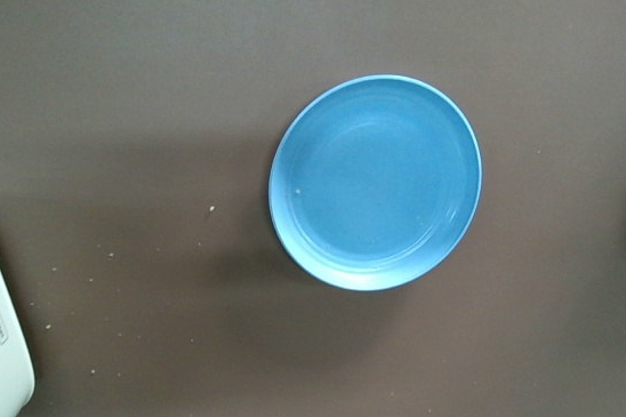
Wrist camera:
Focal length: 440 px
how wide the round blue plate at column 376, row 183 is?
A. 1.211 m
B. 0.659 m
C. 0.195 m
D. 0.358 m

C.

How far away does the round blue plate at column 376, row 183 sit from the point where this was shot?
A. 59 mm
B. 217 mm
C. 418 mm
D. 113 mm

C.

